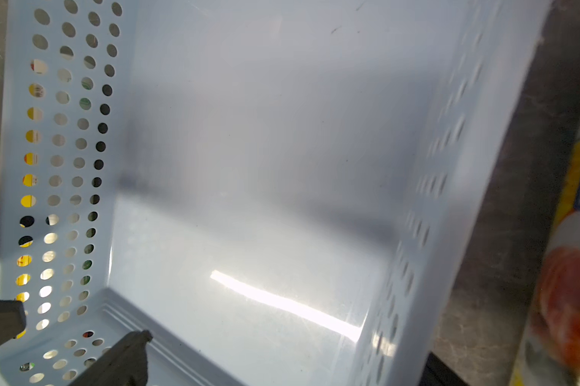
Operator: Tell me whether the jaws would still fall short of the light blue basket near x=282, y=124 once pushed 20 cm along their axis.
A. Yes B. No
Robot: B
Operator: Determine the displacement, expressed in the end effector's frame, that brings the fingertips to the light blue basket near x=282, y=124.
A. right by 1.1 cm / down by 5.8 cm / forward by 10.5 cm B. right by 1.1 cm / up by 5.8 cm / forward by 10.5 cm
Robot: B
